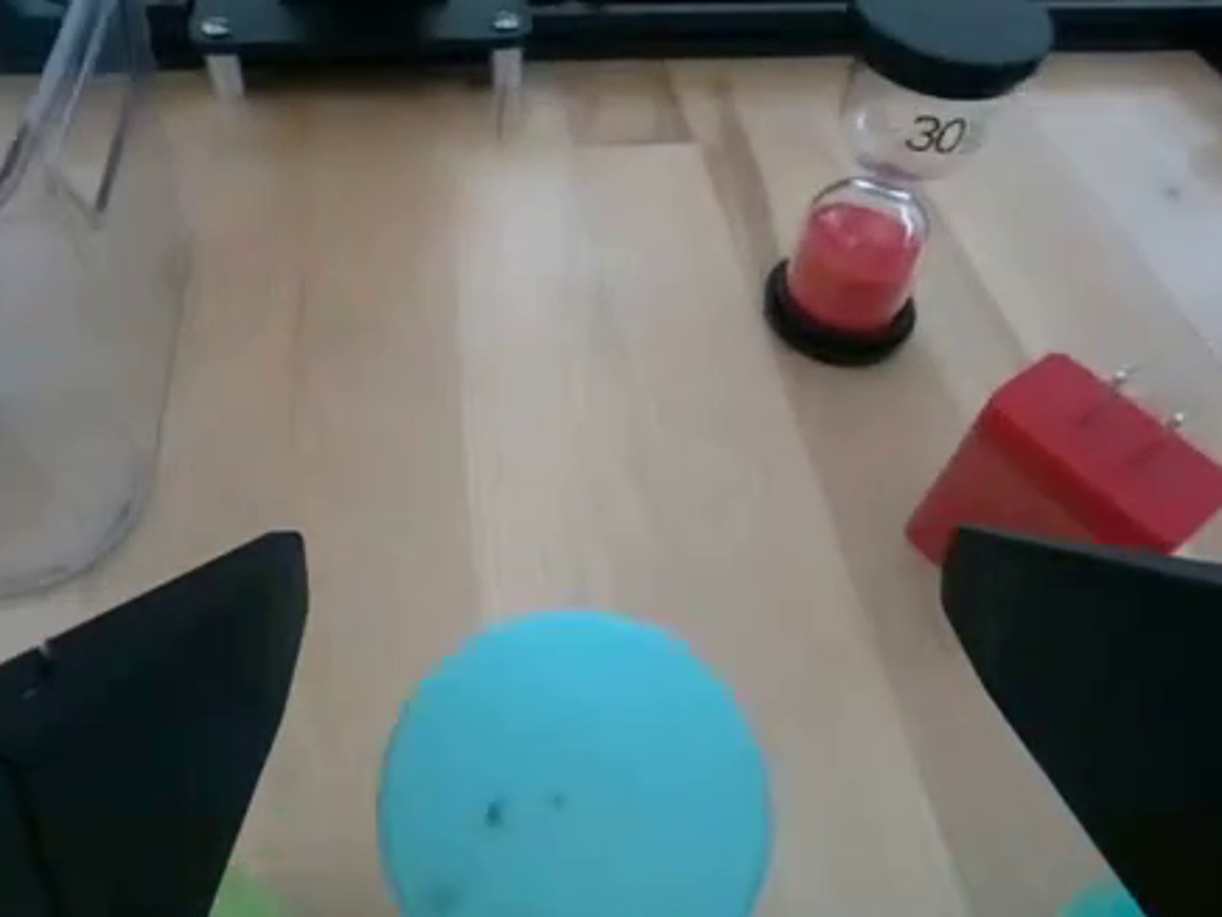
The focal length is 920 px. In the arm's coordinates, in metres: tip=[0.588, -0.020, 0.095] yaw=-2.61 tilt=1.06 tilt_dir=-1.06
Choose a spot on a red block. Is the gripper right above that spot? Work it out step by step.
Red block: at (1074, 466)
Where the gripper would land: (634, 605)
Offset right in the picture ≈ 0.100 m
Offset up in the picture ≈ 0.057 m
Picture right, in the arm's axes = (cos(yaw), sin(yaw)) = (cos(-2.61), sin(-2.61)) = (-0.862, -0.507)
Picture up, in the arm's axes = (-sin(yaw), cos(yaw)) = (0.507, -0.862)
Move = offset right × picture right + offset up × picture up = 0.100 × (-0.862, -0.507) + 0.057 × (0.507, -0.862) = (-0.057, -0.100) m
New position = tip + move = (0.588, -0.020) + (-0.057, -0.100) = (0.531, -0.120) m
Length of the move = √((-0.057)² + (-0.100)²) = 0.115 m
Lined up (within 0.02 m)? 0.115 ≥ 0.02, so no
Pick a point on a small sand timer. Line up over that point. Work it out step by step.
Small sand timer: at (951, 29)
Where the gripper would land: (634, 605)
Offset right in the picture ≈ 0.081 m
Offset up in the picture ≈ 0.145 m
Picture right, in the arm's axes = (cos(yaw), sin(yaw)) = (cos(-2.61), sin(-2.61)) = (-0.862, -0.507)
Picture up, in the arm's axes = (-sin(yaw), cos(yaw)) = (0.507, -0.862)
Move = offset right × picture right + offset up × picture up = 0.081 × (-0.862, -0.507) + 0.145 × (0.507, -0.862) = (0.004, -0.166) m
New position = tip + move = (0.588, -0.020) + (0.004, -0.166) = (0.592, -0.186) m
Length of the move = √(0.004² + (-0.166)²) = 0.166 m
Lined up before the move (within 0.02 m)? 0.166 ≥ 0.02, so no
